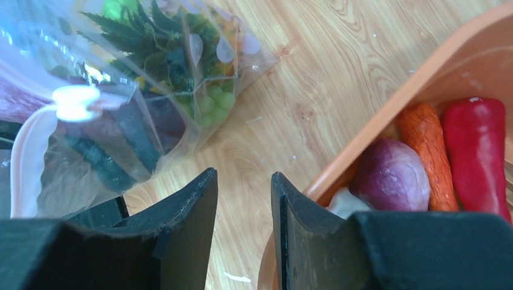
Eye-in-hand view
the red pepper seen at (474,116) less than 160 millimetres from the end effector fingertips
nope
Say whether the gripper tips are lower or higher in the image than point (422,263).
higher
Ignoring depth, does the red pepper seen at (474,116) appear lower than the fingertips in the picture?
nope
